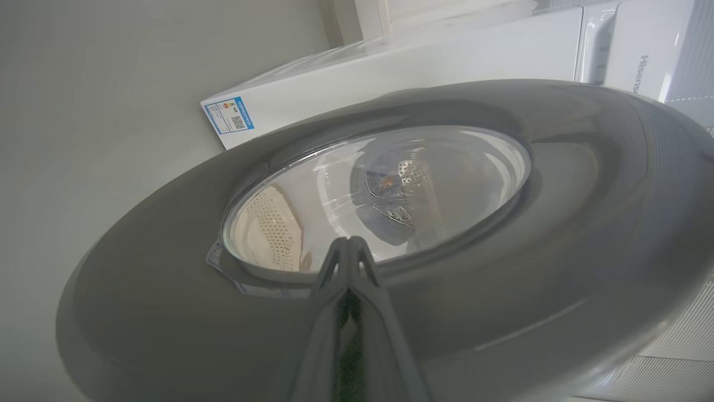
point (71, 139) z distance from camera: 39.3 cm
point (130, 136) z distance from camera: 46.8 cm
sensor-to-point (85, 37) distance: 41.2 cm
point (85, 37) to point (71, 139) dist: 16.9 cm
depth to point (143, 127): 48.7 cm
measured depth of point (175, 168): 53.6 cm
